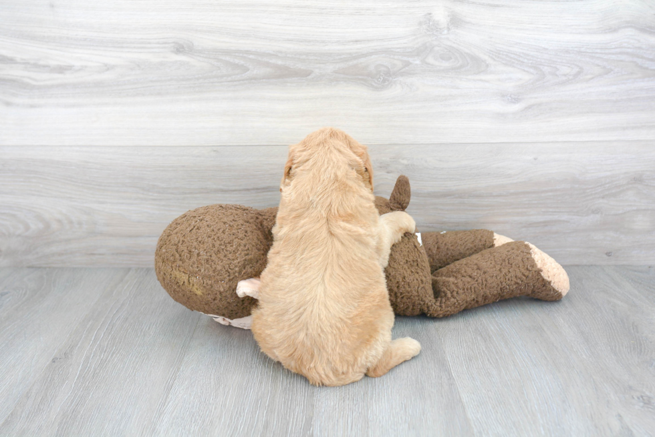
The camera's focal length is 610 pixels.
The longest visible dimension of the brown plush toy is 460 millimeters.
